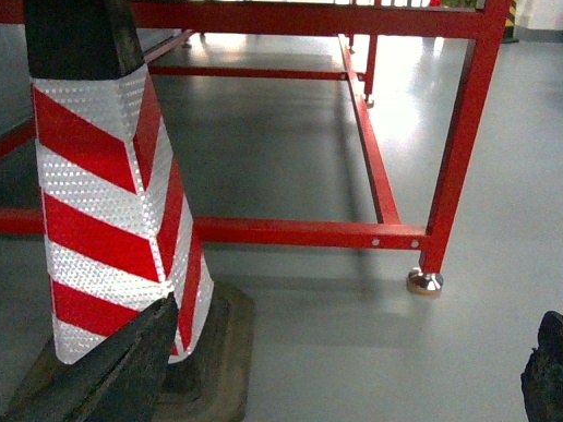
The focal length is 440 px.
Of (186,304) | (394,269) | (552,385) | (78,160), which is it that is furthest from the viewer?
(394,269)

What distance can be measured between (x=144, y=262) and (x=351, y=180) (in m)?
0.905

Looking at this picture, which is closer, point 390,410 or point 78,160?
point 78,160

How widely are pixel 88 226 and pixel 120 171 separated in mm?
89

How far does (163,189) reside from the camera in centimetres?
60.0

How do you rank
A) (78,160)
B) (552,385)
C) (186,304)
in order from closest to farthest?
(552,385)
(78,160)
(186,304)

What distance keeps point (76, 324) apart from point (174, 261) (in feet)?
0.534

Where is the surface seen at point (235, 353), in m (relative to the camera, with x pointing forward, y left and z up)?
(0.767, 0.080, -0.250)

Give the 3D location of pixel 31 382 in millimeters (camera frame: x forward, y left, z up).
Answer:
(716, 400, -275)

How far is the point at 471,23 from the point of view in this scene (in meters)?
0.651

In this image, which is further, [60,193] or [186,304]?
[186,304]

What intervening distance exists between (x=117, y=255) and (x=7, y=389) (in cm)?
36.2

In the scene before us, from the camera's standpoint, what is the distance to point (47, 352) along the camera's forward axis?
2.516 ft

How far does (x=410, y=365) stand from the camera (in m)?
0.776

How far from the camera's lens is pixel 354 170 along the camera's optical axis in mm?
1438

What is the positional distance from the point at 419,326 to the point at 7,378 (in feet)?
2.427

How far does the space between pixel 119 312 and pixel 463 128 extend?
61.8 cm

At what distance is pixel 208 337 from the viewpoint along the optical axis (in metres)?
0.771

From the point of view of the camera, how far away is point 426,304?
0.905 m

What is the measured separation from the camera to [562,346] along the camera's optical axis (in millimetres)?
85

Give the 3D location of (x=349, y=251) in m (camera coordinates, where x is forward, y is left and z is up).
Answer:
(1.068, -0.167, -0.099)

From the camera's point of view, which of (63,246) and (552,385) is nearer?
(552,385)

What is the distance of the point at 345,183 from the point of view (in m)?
1.355
